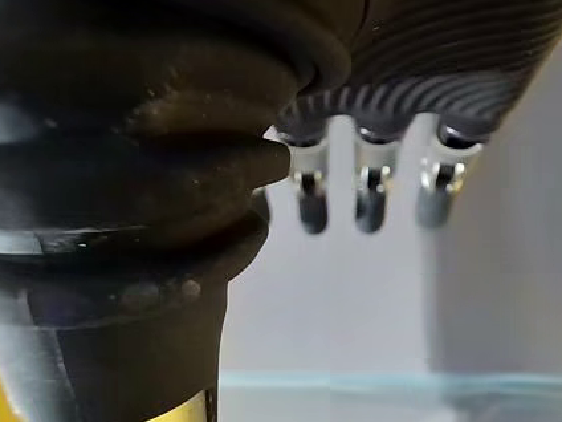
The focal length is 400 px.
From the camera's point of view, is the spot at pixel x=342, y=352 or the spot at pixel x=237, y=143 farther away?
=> spot at pixel x=342, y=352
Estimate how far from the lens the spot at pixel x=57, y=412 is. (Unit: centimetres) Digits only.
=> 6.9
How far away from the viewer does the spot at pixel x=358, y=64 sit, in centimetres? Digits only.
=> 9.6
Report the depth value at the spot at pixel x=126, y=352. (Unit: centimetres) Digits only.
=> 6.3
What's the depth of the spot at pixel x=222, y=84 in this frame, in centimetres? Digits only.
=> 6.5
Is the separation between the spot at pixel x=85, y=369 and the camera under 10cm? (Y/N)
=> Y
